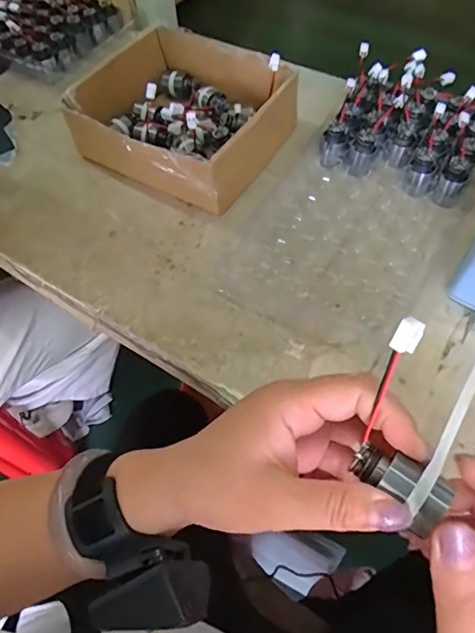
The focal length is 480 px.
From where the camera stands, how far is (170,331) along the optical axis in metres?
0.44

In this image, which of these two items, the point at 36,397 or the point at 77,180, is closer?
the point at 77,180

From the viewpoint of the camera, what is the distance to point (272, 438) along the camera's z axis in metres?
0.22

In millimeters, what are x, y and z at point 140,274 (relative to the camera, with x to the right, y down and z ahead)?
(-95, -41, 469)

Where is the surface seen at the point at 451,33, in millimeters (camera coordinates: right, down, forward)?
(430, -568, 959)

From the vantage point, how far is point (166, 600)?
0.24 meters

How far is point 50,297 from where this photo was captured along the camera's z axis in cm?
48.3

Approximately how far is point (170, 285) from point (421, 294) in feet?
0.77

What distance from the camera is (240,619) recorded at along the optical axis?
46.3 centimetres

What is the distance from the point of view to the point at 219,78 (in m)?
0.58

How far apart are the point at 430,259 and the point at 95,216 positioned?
34.4cm

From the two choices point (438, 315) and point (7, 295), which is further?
point (7, 295)

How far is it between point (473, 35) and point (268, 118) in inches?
28.47

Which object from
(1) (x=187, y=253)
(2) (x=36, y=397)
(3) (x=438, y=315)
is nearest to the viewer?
(3) (x=438, y=315)

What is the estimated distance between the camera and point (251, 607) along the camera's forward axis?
1.533ft

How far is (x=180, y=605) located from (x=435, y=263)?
0.35 m

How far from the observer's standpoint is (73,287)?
0.47 meters

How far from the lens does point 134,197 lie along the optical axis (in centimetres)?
52.7

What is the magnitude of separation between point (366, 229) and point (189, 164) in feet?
0.60

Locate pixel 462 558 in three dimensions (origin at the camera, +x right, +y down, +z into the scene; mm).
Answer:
(82, 88, 174)

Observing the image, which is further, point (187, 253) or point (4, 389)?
point (4, 389)

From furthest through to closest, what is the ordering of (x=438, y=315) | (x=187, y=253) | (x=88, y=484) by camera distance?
1. (x=187, y=253)
2. (x=438, y=315)
3. (x=88, y=484)

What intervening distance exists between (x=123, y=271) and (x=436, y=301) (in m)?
0.30
